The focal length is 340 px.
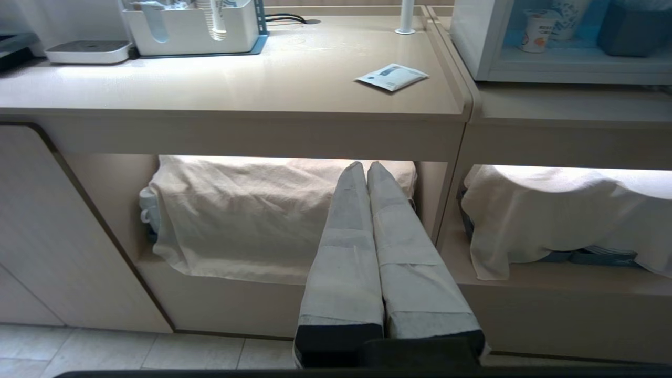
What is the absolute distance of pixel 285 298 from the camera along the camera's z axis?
1004 millimetres

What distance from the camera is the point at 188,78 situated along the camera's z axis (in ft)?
2.375

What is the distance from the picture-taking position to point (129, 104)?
635 millimetres

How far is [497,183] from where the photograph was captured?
864mm

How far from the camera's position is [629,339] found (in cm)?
100.5

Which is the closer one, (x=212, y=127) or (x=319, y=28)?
(x=212, y=127)

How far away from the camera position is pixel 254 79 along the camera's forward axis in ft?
2.328

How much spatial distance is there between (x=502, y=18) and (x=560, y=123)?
0.201 meters

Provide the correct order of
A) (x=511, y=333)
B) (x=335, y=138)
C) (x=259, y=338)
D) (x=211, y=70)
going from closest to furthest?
(x=335, y=138) → (x=211, y=70) → (x=511, y=333) → (x=259, y=338)

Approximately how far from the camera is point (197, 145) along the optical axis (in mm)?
658

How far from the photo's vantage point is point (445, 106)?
1.956ft

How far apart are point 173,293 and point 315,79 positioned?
787 mm

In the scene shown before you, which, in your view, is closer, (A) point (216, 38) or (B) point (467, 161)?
(B) point (467, 161)

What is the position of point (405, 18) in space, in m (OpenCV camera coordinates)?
(0.189, -0.475, 0.918)

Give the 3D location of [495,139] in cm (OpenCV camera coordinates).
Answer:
(28.2, -9.4, 59.7)

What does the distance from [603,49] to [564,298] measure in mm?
622

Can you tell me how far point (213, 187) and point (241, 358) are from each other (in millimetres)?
622
